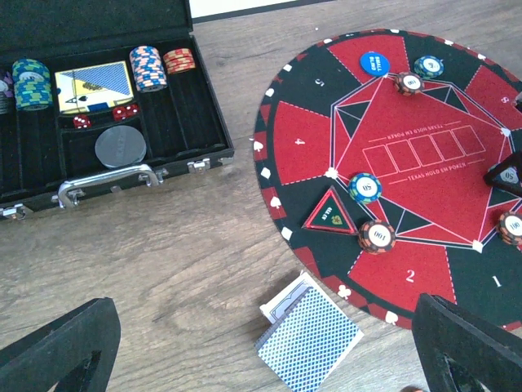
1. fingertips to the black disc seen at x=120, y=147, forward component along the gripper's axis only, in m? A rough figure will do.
approximately 0.32 m
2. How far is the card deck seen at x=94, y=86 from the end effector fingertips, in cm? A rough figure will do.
approximately 43 cm
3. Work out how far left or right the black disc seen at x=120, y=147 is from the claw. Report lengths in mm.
left: 180 mm
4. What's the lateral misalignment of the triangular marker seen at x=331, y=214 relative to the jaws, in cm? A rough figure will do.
right: 8 cm
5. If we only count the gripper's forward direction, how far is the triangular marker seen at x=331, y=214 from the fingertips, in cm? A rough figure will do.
approximately 28 cm
